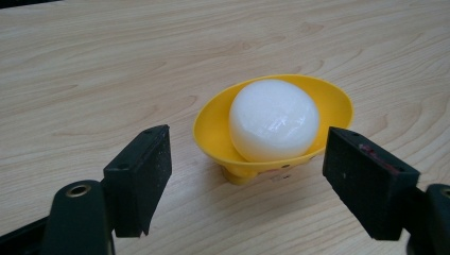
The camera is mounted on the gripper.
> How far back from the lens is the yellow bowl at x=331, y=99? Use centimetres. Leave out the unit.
19.3
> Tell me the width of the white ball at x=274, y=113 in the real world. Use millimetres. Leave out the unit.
63
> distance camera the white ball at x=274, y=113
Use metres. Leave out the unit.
0.160
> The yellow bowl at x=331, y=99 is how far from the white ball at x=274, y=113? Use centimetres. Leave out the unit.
6.6
